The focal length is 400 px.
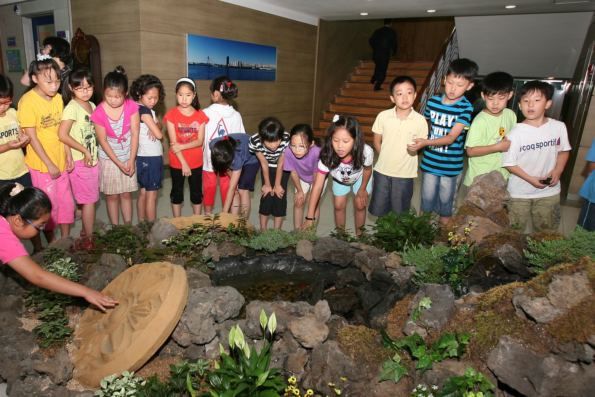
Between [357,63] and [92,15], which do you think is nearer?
[92,15]

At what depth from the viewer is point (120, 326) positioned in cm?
211

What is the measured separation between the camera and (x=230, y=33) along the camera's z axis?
7306 mm

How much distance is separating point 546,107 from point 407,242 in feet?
5.29

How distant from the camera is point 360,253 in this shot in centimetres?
310

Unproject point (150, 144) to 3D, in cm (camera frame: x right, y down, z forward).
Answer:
(-149, -53, 386)

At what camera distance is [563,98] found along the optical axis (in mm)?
10314

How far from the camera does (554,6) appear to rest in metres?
8.16

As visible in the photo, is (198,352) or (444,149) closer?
(198,352)

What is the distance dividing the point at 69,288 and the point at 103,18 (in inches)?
215

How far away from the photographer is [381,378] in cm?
196

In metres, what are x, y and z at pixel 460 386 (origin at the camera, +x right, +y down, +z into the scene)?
(0.69, 0.82, 1.83)

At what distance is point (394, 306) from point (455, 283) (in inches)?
16.7

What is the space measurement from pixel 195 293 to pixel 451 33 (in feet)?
35.3

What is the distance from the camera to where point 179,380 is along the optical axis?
1929 mm

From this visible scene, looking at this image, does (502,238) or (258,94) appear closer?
(502,238)

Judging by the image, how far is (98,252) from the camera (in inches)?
119

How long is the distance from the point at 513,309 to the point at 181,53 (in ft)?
19.6

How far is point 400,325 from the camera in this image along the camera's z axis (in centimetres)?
224

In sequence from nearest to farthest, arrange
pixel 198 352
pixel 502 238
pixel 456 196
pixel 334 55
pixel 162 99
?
pixel 198 352, pixel 502 238, pixel 456 196, pixel 162 99, pixel 334 55

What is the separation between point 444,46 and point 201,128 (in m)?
7.92

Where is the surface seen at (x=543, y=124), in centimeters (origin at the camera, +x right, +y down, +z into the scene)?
(192, -58, 351)

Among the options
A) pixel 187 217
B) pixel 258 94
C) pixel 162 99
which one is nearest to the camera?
pixel 187 217
